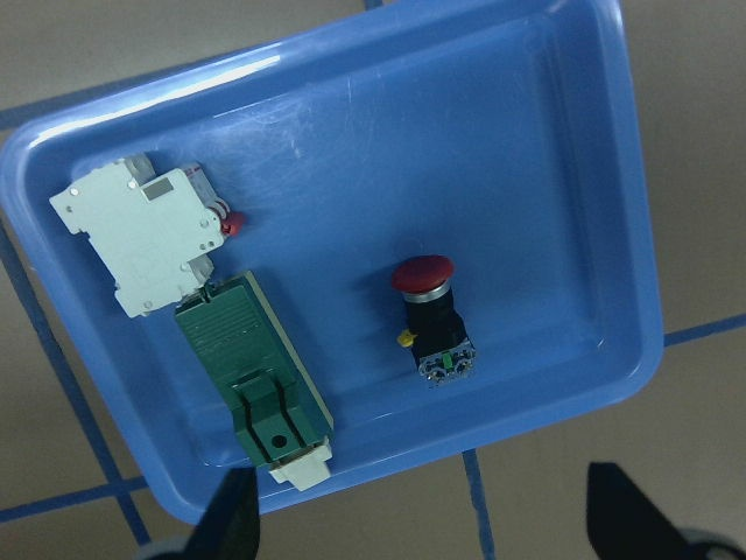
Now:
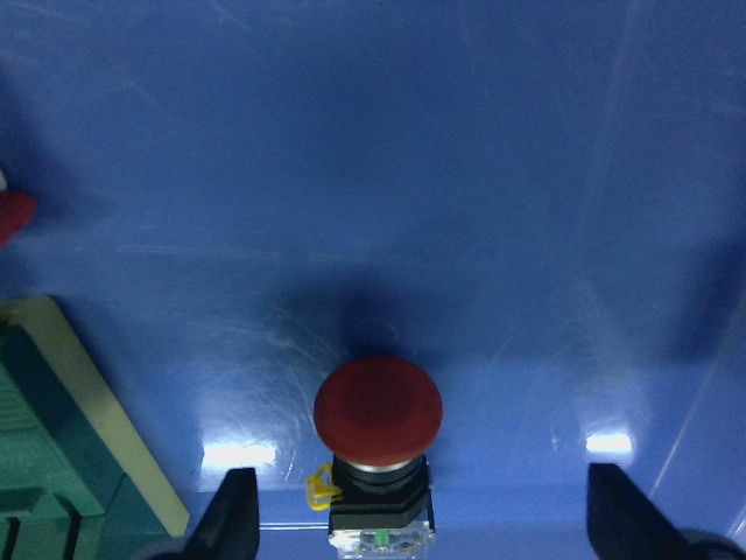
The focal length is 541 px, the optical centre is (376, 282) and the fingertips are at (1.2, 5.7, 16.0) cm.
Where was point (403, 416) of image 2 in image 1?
[433, 267]
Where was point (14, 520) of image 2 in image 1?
[247, 402]
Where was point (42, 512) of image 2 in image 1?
[262, 391]
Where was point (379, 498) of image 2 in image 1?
[436, 326]
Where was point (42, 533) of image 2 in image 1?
[264, 403]
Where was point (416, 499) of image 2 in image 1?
[457, 327]
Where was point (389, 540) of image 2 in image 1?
[452, 363]
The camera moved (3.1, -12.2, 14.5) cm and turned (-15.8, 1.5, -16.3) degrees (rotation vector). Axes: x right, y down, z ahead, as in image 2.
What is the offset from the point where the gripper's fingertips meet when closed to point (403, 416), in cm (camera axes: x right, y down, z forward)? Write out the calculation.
Match in image 1: (433, 267)
Lens distortion: small
Without the rotation = (433, 267) rotated by (15.8, -1.5, 16.3) degrees = (445, 131)
Shift in y = 131 - 416 = -285 px
Pixels from centre = 131 - 282 = -151 px
Depth = (focal length * move down - pixels from centre * move ahead) / shift = (541 * (-12.2) - (-151) * 14.5) / (-285) = (-6600.2 - (-2189.5)) / (-285) = -4410.7 / (-285) = 15.5 cm
Right of the camera = (x - centre x) * depth / focal length = (403 - 376) * 15.5 / 541 = 0.8 cm
Down from the camera = (y - centre y) * depth / focal length = (416 - 282) * 15.5 / 541 = 3.8 cm
Offset = (right, down, depth) - fingertips = (0.8, 3.8, 15.5) - (1.2, 5.7, 16.0) = (-0.4, -1.9, -0.5) cm
Between the fingers? no
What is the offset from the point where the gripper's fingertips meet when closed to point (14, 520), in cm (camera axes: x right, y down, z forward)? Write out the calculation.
Match in image 1: (247, 402)
Lens distortion: small
Without the rotation = (247, 402) rotated by (15.8, -1.5, 16.3) degrees = (227, 211)
Shift in y = 211 - 520 = -309 px
Pixels from centre = 211 - 282 = -71 px
Depth = (focal length * move down - pixels from centre * move ahead) / shift = (541 * (-12.2) - (-71) * 14.5) / (-309) = (-6600.2 - (-1029.5)) / (-309) = -5570.7 / (-309) = 18.0 cm
Right of the camera = (x - centre x) * depth / focal length = (14 - 376) * 18.0 / 541 = -12.0 cm
Down from the camera = (y - centre y) * depth / focal length = (520 - 282) * 18.0 / 541 = 7.9 cm
Offset = (right, down, depth) - fingertips = (-12.0, 7.9, 18.0) - (1.2, 5.7, 16.0) = (-13.2, 2.2, 2.0) cm
Between the fingers? no
